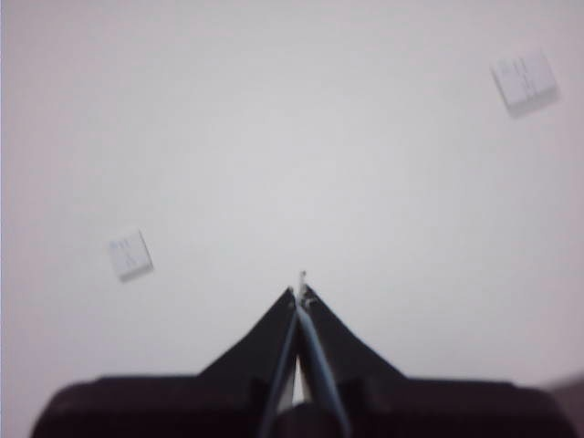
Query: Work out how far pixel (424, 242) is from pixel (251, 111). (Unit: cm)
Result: 42.0
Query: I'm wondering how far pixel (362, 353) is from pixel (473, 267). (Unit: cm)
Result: 72.5
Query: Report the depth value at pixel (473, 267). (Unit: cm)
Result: 74.7
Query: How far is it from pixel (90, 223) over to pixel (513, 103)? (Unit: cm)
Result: 85.4
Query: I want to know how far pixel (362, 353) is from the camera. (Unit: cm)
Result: 9.0
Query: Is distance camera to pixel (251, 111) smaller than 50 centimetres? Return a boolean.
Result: False
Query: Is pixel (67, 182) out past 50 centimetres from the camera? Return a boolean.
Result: True
